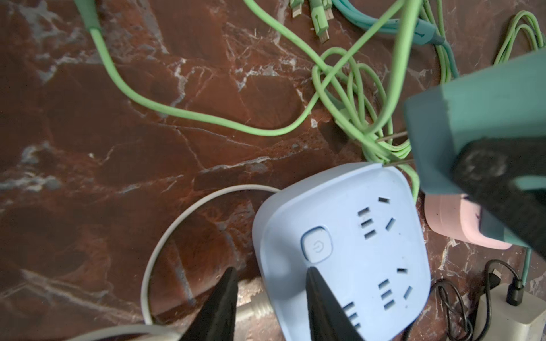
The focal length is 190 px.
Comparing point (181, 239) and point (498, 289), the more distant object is point (498, 289).
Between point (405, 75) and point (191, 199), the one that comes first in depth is point (191, 199).
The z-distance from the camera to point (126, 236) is 9.7 centimetres.
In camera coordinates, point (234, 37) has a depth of 11.7 centimetres.
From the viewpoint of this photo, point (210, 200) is 11.2 centimetres away.
